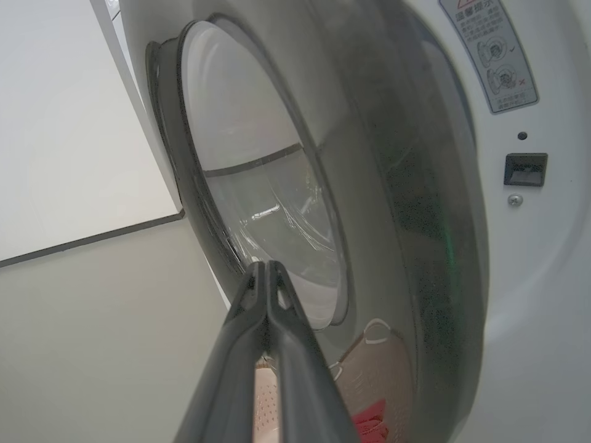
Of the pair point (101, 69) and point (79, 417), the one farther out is point (101, 69).
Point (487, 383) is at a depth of 25.9 cm.
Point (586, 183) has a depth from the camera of 16.7 cm.
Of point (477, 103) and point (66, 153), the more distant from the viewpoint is point (66, 153).
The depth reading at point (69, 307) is 99.7 cm.
